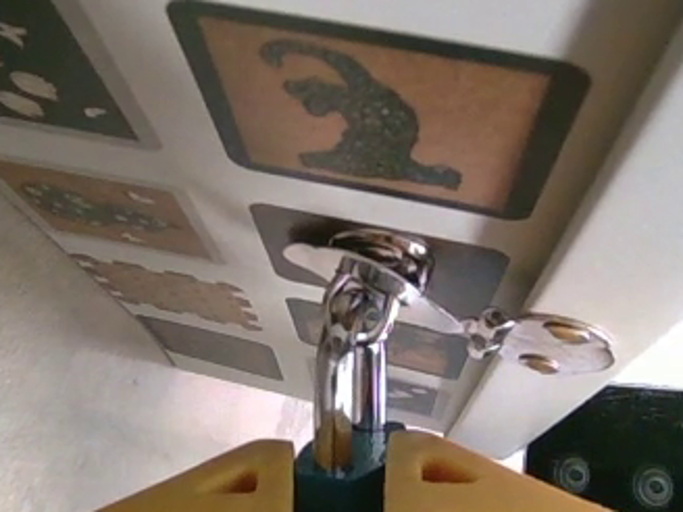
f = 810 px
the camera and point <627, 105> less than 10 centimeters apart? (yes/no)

Yes.

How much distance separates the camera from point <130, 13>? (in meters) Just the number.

0.058

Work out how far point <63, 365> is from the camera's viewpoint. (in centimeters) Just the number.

14.0

